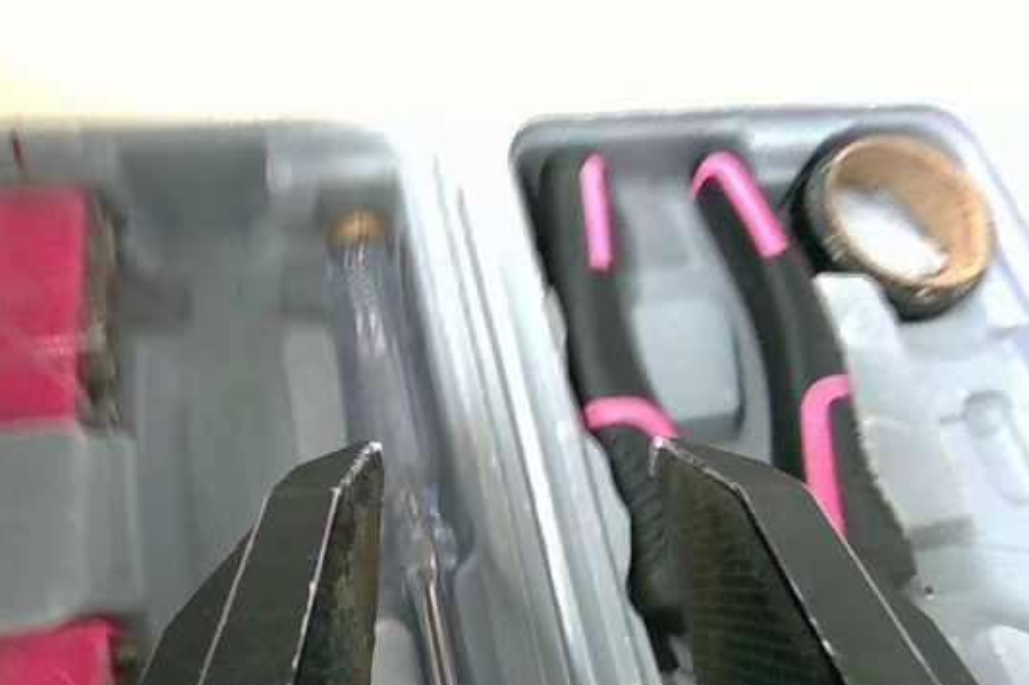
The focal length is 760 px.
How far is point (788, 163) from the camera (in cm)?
16.3
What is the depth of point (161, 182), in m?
0.138
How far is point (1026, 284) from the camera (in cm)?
15.6
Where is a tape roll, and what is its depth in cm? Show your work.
Position in the image: (902, 168)
Edge pixels: (807, 170), (984, 269)
Apparent span = sqrt((984 - 807)^2 + (269 - 170)^2) = 203 px
Actual span: about 4.1 cm
Distance = focal length * actual span / apparent span = 760 * 4.1 / 203 = 15.3 cm
